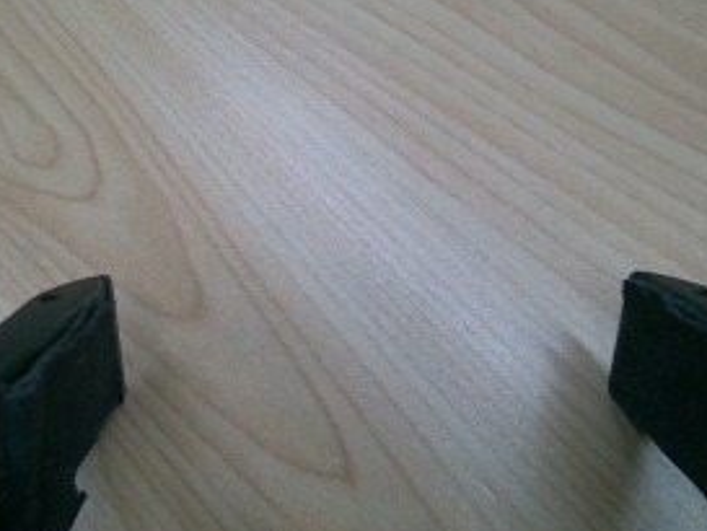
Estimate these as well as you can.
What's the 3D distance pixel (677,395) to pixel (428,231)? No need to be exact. about 0.05 metres
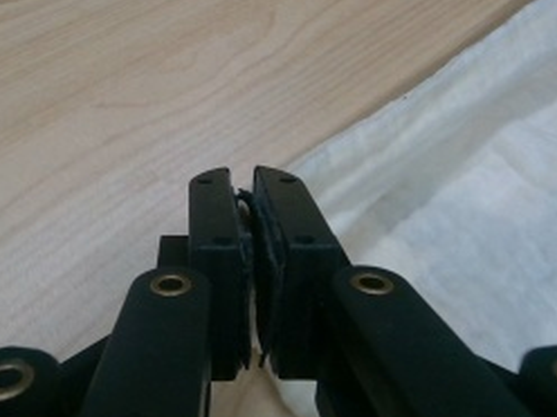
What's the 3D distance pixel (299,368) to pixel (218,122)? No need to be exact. about 0.10 metres
